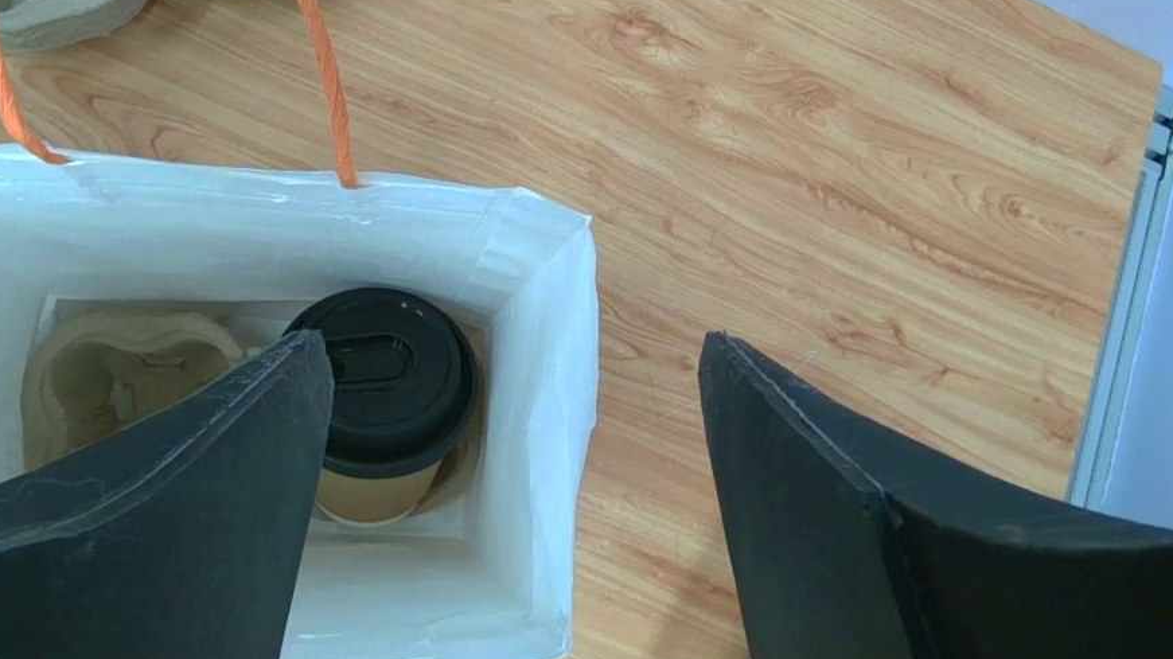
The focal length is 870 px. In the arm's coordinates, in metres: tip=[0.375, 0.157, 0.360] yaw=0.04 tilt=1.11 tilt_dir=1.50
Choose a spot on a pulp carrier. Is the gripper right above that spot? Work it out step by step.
Pulp carrier: pixel (124, 377)
Spot straight below the gripper: (416, 402)
Offset right in the image ≈ -0.134 m
Offset up in the image ≈ 0.015 m
Image right, in the arm's axes = (cos(yaw), sin(yaw)) = (cos(0.04), sin(0.04)) = (0.999, 0.040)
Image up, in the arm's axes = (-sin(yaw), cos(yaw)) = (-0.040, 0.999)
Move = offset right * image right + offset up * image up = -0.134 * (0.999, 0.040) + 0.015 * (-0.040, 0.999) = (-0.134, 0.010) m
New position = tip + move = (0.375, 0.157) + (-0.134, 0.010) = (0.241, 0.167) m
Distance to move = sqrt((-0.134)^2 + 0.010^2) = 0.134 m
Lined up (within 0.02 m)? 0.134 >= 0.02, so no
